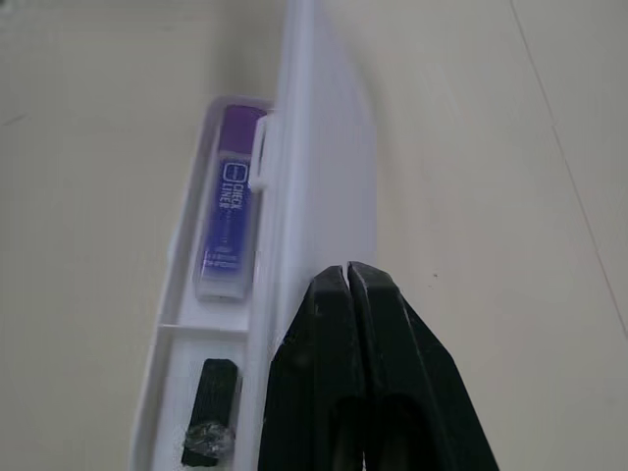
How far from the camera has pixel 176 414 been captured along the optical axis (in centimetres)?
16.1

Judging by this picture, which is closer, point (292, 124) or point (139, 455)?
point (292, 124)

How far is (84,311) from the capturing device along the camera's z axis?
17.4cm

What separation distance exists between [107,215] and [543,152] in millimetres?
290

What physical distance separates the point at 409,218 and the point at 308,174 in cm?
13.2

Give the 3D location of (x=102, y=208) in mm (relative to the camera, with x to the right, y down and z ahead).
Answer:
(-105, -14, 196)

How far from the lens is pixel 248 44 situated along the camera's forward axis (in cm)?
26.3

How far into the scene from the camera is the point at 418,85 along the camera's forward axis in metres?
0.280

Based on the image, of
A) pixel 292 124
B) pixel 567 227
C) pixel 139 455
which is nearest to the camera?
pixel 292 124

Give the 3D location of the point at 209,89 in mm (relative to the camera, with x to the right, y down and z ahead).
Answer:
(-62, -91, 240)

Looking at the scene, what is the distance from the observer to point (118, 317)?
17.6 cm

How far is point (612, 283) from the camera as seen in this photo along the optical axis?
0.244 metres

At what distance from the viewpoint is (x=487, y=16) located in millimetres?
335

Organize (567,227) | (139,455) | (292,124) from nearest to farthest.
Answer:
1. (292,124)
2. (139,455)
3. (567,227)

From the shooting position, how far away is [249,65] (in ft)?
0.837

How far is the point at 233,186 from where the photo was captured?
19.4 cm

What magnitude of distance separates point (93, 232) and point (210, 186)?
0.061m

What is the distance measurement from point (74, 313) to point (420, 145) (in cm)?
21.8

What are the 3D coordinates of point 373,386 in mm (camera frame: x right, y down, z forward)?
(10, 23, 60)

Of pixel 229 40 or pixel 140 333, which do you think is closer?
pixel 140 333

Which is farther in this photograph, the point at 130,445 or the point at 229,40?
the point at 229,40

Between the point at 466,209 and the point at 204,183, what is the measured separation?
0.518 feet

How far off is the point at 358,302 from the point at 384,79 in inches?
9.43
